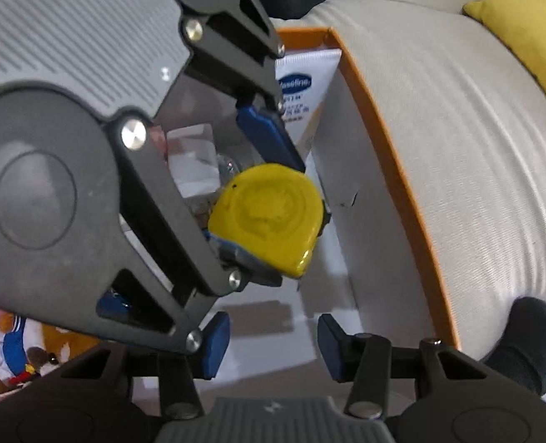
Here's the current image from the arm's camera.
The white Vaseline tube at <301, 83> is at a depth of 20.8 cm.
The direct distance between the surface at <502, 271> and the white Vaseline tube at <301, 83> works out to 26.4 cm.
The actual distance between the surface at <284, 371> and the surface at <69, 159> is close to 19.6 cm.
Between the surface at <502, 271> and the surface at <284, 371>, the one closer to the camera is the surface at <284, 371>.
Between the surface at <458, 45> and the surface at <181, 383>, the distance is 56.7 cm.
